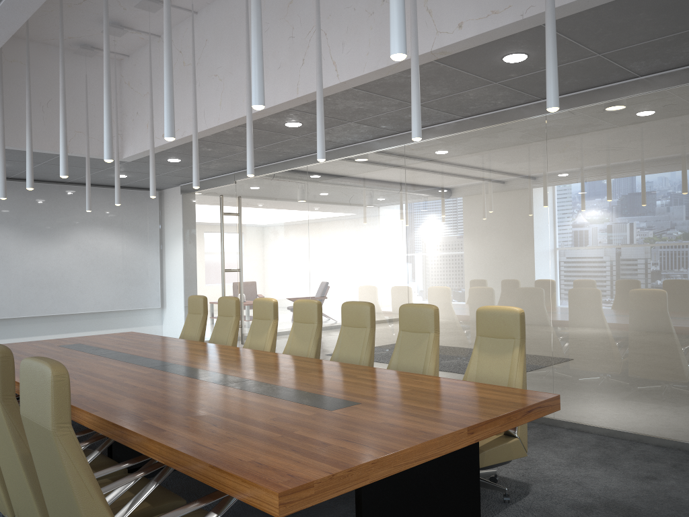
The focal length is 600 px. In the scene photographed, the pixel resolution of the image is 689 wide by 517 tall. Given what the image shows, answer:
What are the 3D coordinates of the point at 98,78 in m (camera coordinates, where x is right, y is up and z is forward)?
(-3.68, 2.69, 8.92)

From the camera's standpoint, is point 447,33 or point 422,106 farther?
point 422,106

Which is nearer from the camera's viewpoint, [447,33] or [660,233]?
[447,33]

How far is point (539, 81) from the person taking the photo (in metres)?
5.74

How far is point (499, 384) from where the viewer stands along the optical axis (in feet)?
15.7

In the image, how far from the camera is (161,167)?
1012cm

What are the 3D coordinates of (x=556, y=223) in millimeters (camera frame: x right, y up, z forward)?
(2255, 369, 6360)

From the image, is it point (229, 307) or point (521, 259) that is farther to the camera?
point (229, 307)

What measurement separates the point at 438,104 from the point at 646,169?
2196 millimetres

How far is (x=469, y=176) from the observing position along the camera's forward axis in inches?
281

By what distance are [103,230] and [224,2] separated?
253 inches

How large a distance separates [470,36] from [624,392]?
373 cm

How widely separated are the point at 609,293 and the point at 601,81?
2.08 metres

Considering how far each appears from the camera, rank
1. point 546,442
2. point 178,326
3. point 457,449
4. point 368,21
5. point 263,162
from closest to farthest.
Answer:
point 457,449 → point 368,21 → point 546,442 → point 263,162 → point 178,326

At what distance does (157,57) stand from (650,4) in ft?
21.0

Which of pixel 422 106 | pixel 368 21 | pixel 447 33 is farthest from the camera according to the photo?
pixel 422 106

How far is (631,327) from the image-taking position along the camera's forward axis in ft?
19.0

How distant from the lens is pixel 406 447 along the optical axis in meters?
2.85

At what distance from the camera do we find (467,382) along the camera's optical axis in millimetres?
4359

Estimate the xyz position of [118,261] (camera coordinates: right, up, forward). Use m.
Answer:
(-4.59, -0.06, 12.09)

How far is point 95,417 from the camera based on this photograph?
12.0 ft

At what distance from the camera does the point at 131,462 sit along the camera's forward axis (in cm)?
327

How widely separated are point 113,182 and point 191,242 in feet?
6.19
